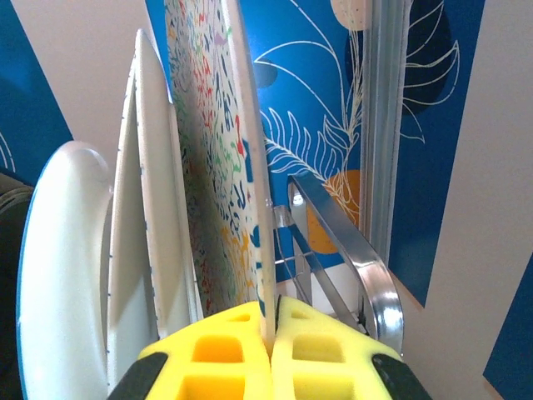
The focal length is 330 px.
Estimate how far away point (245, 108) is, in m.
0.064
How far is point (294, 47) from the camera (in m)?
0.400
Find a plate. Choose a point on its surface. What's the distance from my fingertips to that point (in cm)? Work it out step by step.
Where the fingertips would meet: pixel (269, 317), depth ≈ 9.4 cm
Plate: pixel (60, 332), depth ≈ 14.3 cm
Forward = object depth - fingertip depth = 14.3 - 9.4 = 4.9 cm
Right of the fingertips ≈ -9.2 cm
Down from the fingertips ≈ 2.5 cm
Straight-line distance = √(forward² + right² + down²) = √(4.9² + (-9.2)² + 2.5²) = 10.7 cm
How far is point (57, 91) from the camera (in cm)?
35.9
